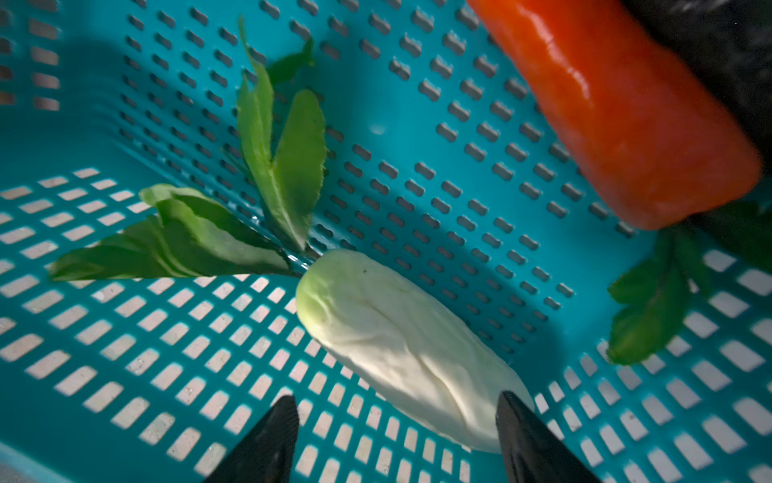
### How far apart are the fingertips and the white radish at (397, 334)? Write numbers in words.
one inch

